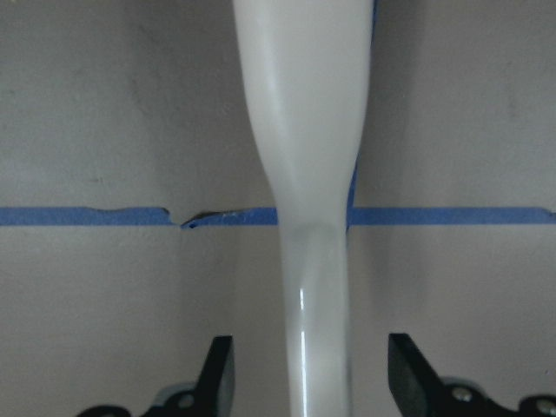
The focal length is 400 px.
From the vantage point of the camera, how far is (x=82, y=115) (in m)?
0.170

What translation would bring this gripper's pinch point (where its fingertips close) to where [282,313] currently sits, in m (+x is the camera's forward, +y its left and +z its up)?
(0.066, 0.010, 0.000)

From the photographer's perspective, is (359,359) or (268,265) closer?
(268,265)

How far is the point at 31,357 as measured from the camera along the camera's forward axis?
0.759ft

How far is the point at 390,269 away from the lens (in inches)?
8.49

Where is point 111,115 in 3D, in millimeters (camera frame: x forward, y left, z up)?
(171, 71, 40)

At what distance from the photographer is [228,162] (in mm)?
184

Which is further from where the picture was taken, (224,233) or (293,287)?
(224,233)

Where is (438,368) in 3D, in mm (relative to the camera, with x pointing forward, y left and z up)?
(253, -100, -100)

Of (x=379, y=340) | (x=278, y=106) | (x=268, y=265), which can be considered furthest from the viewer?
(x=379, y=340)

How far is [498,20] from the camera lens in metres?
0.161

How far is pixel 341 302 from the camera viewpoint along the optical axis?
142 millimetres

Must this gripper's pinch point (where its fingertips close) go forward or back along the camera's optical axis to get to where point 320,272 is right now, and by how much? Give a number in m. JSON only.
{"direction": "back", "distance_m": 0.022}

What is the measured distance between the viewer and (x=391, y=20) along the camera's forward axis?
159mm

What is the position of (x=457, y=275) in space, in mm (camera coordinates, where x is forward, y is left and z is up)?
(220, -97, -36)

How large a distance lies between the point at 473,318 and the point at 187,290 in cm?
16.5

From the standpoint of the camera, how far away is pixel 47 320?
219mm

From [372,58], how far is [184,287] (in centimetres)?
14.5

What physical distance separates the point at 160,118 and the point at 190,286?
0.090 m

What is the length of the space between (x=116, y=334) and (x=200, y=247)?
0.077 metres

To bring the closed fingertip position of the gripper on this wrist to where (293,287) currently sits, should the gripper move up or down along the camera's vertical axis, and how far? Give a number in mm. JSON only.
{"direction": "up", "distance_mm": 31}

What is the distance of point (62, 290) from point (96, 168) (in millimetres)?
75

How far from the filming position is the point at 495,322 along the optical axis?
0.781 ft

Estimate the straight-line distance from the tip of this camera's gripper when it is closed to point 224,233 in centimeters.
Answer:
7.2

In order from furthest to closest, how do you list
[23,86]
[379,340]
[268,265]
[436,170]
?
[379,340] > [268,265] > [436,170] > [23,86]

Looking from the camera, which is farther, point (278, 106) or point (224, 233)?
point (224, 233)

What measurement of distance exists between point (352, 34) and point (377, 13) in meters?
0.053
